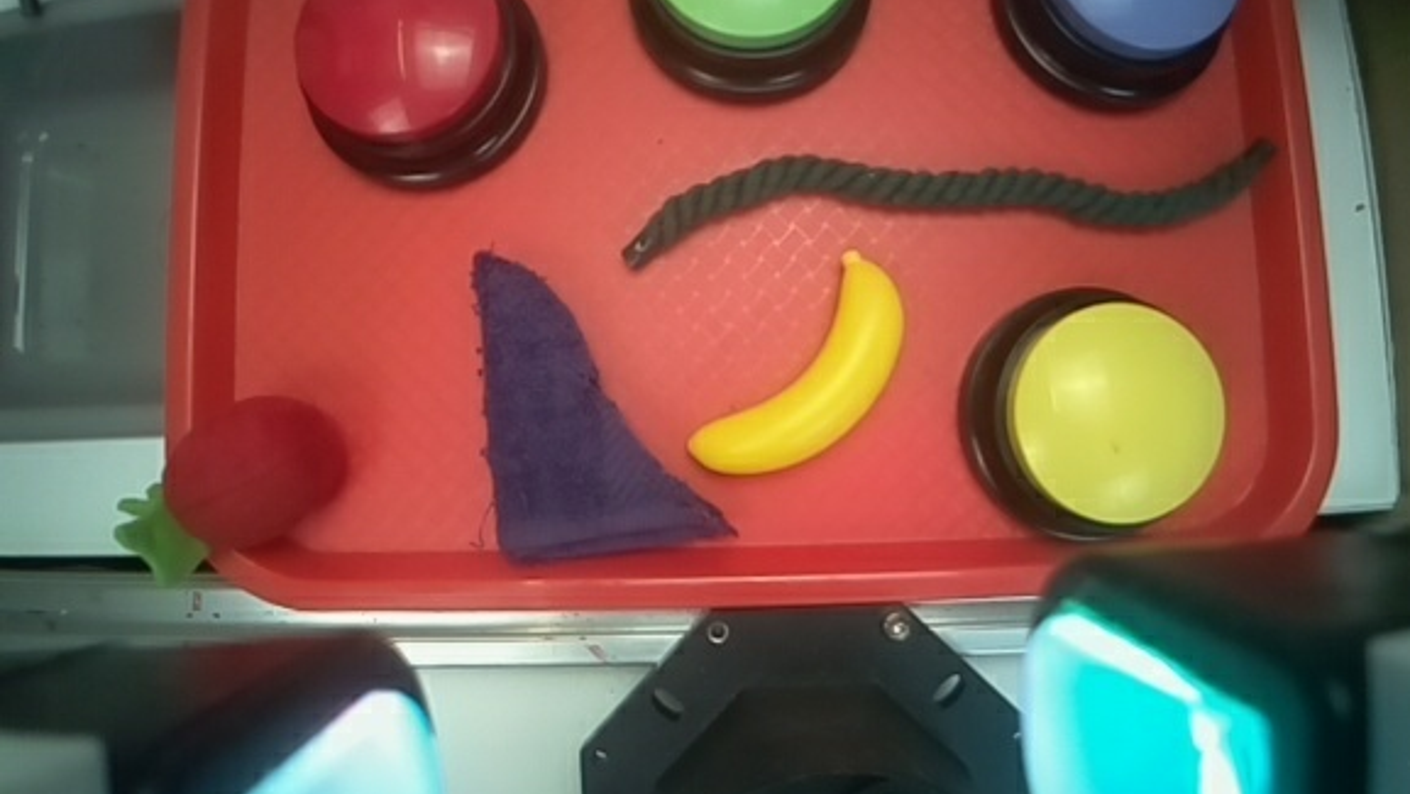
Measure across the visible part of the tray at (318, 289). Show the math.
True size ≈ 40.4 cm
Edge pixels: (177, 201), (1315, 201)
Size in pixels = 1315 - 177 = 1138 px
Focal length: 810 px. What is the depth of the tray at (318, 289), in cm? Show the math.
Distance = focal length · true size / size in pixels = 810 · 40.4 / 1138 = 28.8 cm
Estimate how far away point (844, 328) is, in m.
0.27
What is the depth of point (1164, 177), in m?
0.29
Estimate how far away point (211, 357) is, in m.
0.27
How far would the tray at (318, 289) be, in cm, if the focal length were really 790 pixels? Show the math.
Distance = focal length · true size / size in pixels = 790 · 40.4 / 1138 = 28.0 cm
